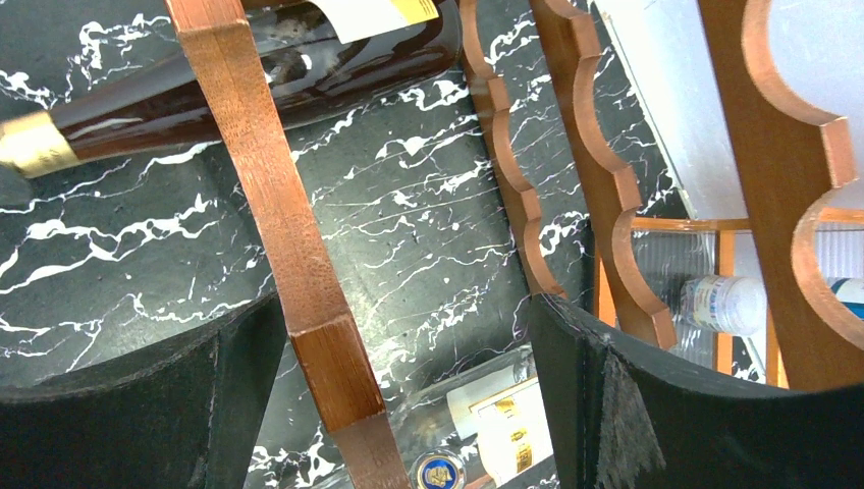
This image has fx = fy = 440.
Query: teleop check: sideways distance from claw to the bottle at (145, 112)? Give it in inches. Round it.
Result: 6 in to the left.
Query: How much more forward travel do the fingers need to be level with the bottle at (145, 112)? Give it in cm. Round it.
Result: 13 cm.
